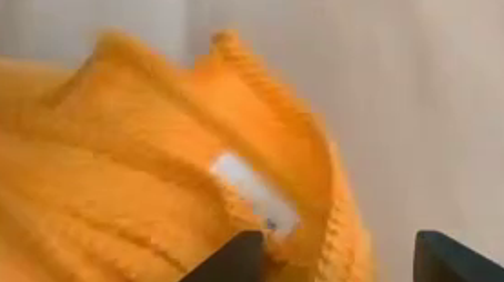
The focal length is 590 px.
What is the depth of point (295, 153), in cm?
12.9
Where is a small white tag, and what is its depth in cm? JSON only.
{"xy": [257, 202], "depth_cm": 12.1}
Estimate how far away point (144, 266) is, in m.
0.112
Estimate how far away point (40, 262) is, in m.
0.113
